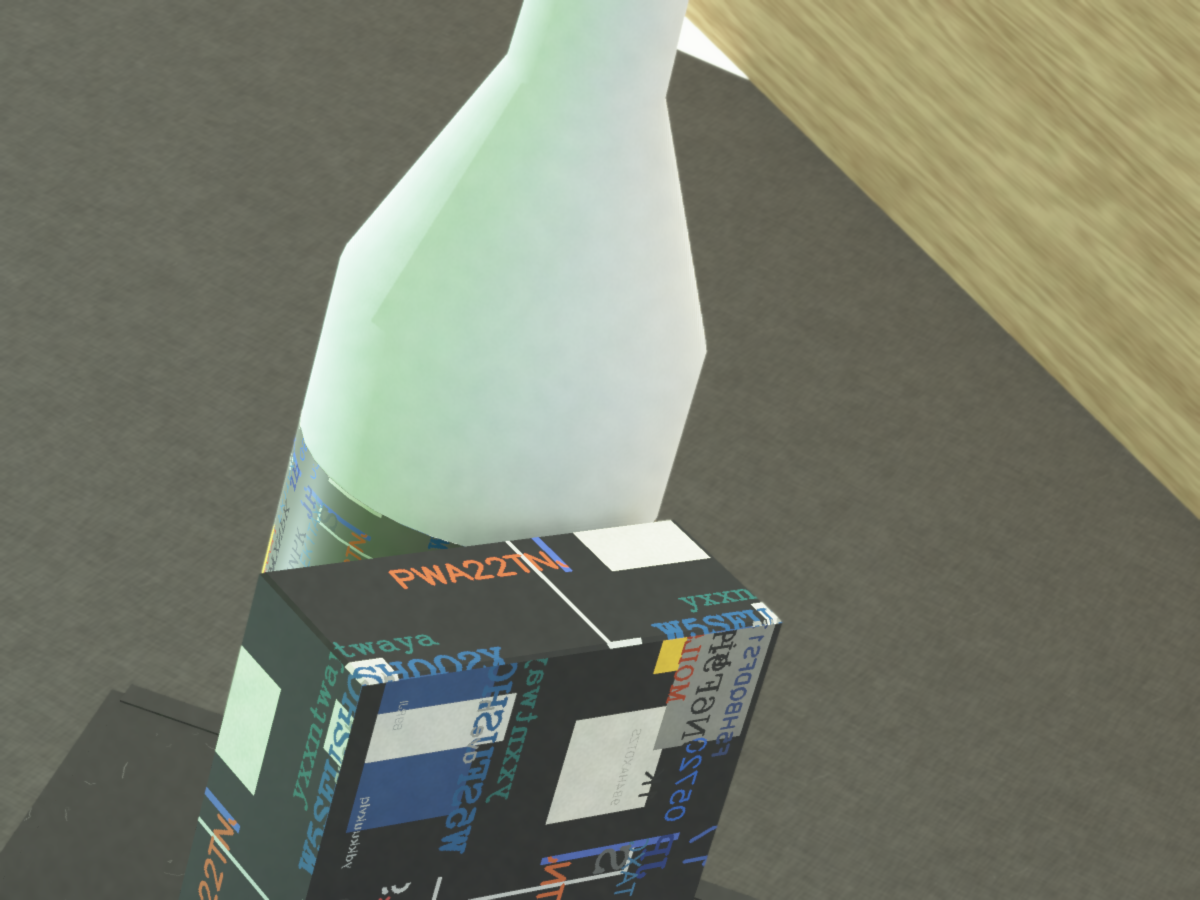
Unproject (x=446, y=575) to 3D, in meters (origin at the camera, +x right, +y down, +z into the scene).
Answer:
(-0.029, 0.024, 0.770)

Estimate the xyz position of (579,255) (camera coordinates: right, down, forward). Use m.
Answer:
(-0.004, -0.037, 0.785)

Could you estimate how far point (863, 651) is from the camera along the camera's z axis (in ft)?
13.955

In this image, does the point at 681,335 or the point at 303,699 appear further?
the point at 681,335

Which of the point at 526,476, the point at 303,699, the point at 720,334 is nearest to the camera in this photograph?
the point at 303,699

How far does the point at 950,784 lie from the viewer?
13.340 feet

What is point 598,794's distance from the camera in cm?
78.4

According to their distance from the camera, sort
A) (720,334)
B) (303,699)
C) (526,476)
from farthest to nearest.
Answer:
1. (720,334)
2. (526,476)
3. (303,699)

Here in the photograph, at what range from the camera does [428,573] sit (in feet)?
2.522

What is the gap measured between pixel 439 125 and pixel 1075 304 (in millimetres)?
842

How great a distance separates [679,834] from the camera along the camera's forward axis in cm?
80.5

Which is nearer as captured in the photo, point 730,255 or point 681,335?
point 681,335

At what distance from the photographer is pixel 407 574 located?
76.7cm

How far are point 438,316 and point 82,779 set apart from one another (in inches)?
8.90

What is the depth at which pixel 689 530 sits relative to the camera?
438.6cm

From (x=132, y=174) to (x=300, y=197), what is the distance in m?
0.204

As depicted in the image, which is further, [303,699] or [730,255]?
[730,255]

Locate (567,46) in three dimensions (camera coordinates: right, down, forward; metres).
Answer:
(-0.006, -0.077, 0.777)

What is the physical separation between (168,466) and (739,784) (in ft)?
2.324

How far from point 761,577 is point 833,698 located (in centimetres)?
22.6

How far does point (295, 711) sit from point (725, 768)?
0.320 ft

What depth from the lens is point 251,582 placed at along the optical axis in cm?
406.6

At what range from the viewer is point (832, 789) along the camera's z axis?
4.002m
